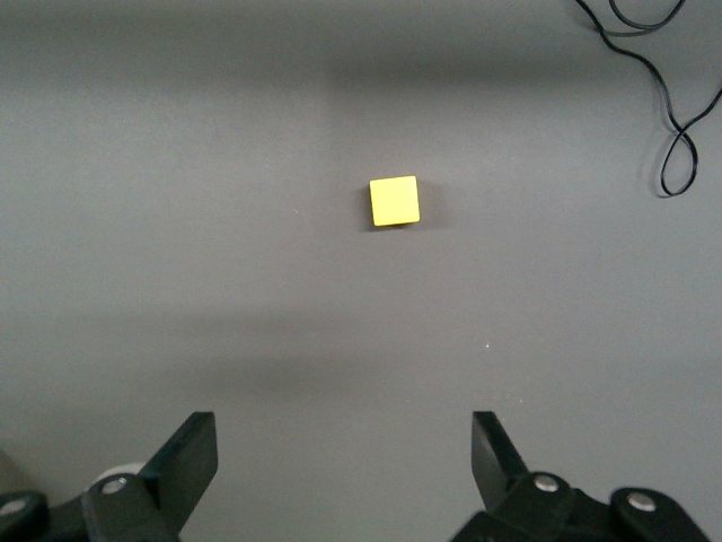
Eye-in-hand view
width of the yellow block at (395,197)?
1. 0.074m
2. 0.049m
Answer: 2.
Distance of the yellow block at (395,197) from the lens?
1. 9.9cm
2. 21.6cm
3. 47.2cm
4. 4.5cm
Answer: 3.
